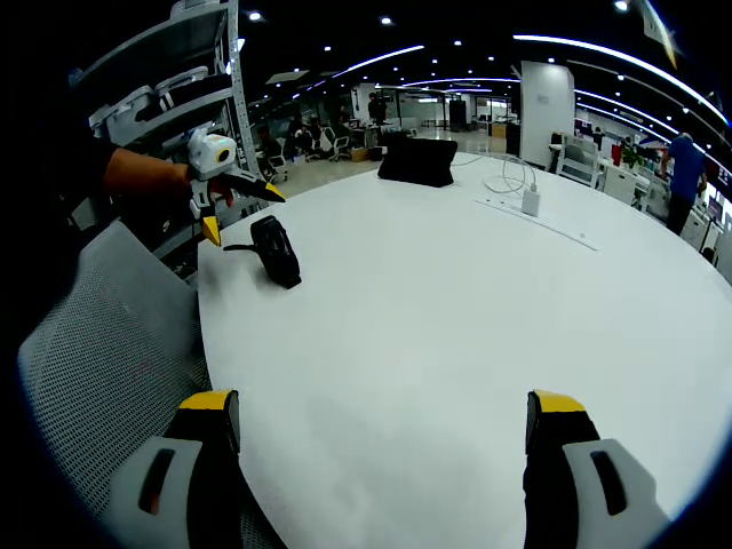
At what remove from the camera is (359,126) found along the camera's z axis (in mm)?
4636

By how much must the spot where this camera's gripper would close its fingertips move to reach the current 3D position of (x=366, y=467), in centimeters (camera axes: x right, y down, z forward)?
(-1.1, 7.9, 1.8)

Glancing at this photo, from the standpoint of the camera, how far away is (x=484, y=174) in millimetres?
695

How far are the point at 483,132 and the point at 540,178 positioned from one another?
5.857m

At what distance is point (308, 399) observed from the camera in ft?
0.640

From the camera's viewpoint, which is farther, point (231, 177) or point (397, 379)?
point (231, 177)

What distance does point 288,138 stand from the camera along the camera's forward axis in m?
4.493

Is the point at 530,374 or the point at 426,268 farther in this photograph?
the point at 426,268

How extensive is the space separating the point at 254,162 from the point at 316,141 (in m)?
4.421

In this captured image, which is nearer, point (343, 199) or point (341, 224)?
point (341, 224)

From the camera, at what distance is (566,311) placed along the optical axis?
0.229 m

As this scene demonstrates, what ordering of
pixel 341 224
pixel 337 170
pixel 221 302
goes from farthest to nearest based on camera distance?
pixel 337 170 > pixel 341 224 > pixel 221 302

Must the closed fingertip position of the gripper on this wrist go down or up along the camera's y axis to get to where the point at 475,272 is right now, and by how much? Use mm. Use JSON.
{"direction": "up", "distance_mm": 72}

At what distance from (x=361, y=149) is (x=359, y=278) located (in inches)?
180.46

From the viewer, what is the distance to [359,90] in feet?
16.084

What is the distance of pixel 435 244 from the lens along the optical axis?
1.229 feet

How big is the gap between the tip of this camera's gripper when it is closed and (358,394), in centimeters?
8.3

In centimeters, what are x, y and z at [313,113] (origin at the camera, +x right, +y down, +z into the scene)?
(-156.7, -427.1, 501.7)

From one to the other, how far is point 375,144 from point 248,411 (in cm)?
528.2

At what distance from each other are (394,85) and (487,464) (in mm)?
7162

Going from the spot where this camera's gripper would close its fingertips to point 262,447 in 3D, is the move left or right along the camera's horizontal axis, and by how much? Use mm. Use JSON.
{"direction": "left", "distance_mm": 101}

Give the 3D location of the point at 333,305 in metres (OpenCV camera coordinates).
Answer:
(-0.050, 0.031, 0.290)

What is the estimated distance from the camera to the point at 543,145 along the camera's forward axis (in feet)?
11.668

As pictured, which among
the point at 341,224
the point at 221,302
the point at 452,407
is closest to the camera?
the point at 452,407

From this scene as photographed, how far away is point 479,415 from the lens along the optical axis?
16.4cm

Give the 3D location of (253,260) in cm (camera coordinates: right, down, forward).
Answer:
(-22.4, -3.7, 40.6)

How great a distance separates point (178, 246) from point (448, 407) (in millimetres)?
1161
